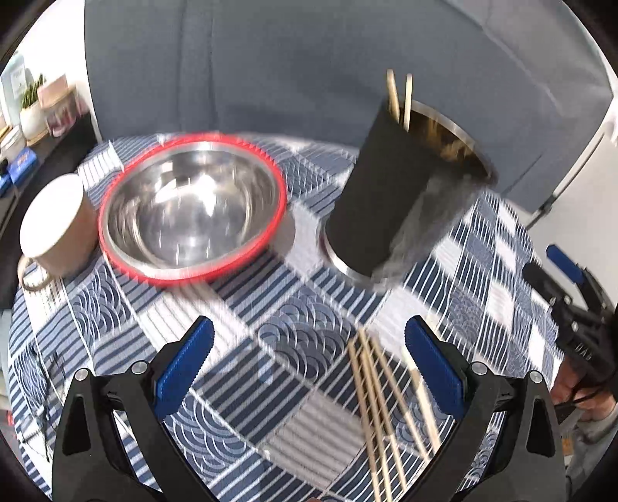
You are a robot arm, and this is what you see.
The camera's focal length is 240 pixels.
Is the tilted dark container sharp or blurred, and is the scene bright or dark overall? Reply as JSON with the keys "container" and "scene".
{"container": "blurred", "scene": "bright"}

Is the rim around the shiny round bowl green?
No, the rim is red.

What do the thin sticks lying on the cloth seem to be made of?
Wood or bamboo

For the point at (357, 285) and the point at (284, 386), which is farther from the camera?
the point at (357, 285)

What's the distance to the dark metal utensil holder at pixel (394, 209) from the camera position? Write numbers in words.
six inches

